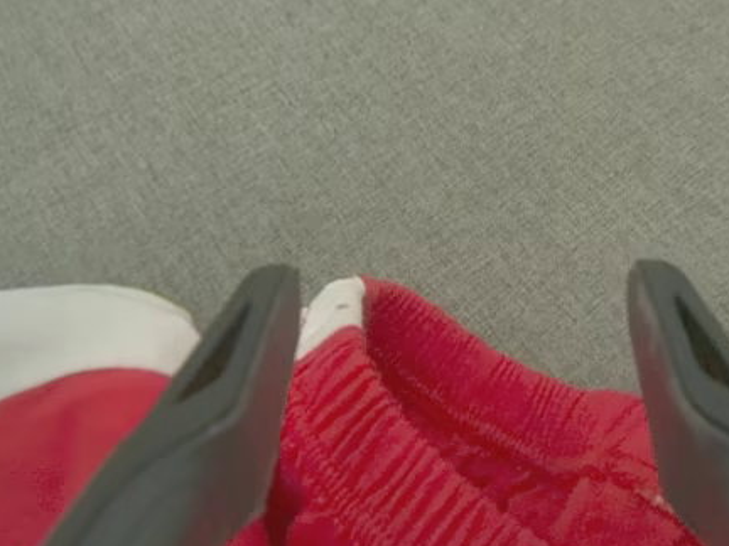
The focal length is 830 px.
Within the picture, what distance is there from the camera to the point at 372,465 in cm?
12.6

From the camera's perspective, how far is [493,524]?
0.387 ft

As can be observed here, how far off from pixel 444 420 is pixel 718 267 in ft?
0.262

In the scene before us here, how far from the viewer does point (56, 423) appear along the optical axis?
0.503 ft

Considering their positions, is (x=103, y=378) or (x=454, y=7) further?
(x=454, y=7)

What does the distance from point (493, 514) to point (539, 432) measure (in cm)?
2.1

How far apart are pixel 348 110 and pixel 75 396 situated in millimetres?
94

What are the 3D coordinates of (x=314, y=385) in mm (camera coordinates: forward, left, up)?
(135, 7, -17)

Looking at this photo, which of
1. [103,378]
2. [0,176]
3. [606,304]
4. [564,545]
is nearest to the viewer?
[564,545]

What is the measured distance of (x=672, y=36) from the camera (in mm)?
212

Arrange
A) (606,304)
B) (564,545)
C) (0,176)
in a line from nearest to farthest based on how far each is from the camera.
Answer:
(564,545), (606,304), (0,176)

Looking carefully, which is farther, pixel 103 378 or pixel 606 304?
pixel 606 304

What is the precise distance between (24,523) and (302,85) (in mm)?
115

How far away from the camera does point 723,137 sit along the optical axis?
19.6cm

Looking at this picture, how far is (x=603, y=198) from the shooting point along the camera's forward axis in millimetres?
191

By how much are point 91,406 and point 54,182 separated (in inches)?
3.12

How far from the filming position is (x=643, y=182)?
0.191 meters

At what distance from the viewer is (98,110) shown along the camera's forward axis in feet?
0.716

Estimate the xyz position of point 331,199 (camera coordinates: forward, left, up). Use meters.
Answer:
(0.198, 0.008, 0.017)

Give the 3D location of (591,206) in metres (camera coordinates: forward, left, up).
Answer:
(0.190, -0.053, 0.015)

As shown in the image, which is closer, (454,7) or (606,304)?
(606,304)

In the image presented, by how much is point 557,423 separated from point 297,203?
8.9 centimetres

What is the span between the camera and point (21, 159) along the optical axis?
0.216 metres
